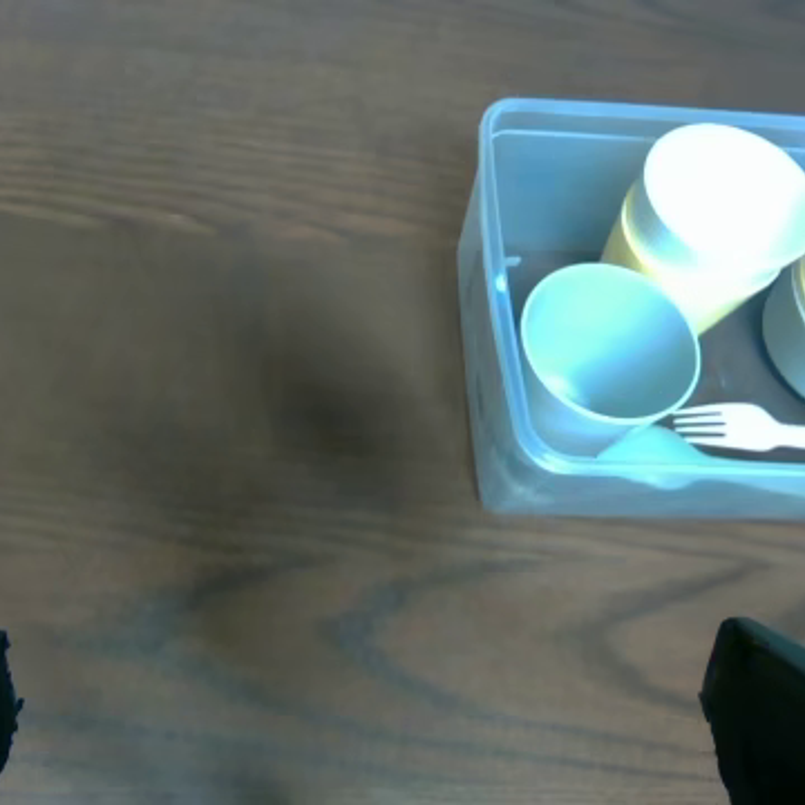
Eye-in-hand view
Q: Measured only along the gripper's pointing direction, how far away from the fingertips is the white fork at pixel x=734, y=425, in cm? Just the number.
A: 25.9
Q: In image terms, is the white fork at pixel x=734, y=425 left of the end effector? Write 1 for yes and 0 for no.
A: 0
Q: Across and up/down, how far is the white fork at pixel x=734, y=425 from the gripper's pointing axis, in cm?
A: 20.0 to the right, 10.2 down
